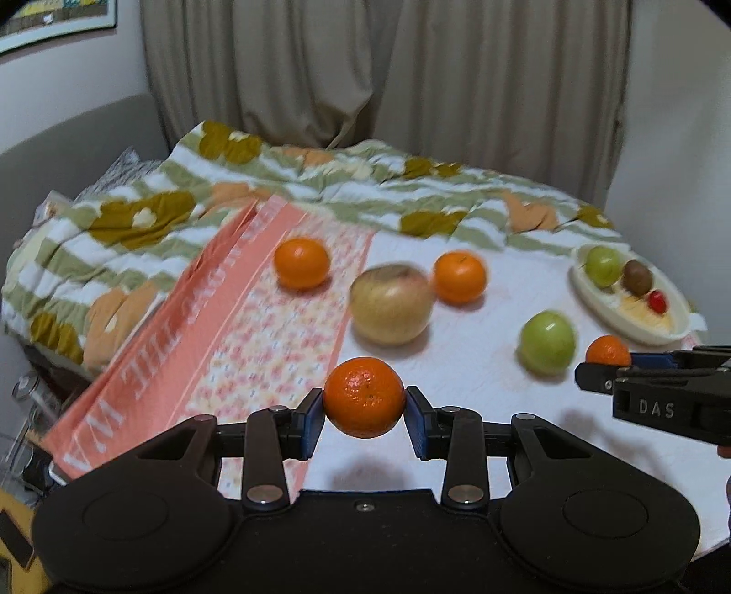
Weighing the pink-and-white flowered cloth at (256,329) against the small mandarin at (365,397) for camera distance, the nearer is the small mandarin.
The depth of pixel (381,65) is 43.5 inches.
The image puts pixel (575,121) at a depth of 44.0 inches.
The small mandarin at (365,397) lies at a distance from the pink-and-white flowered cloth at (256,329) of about 7.9 inches.
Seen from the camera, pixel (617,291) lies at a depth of 14.7 inches.
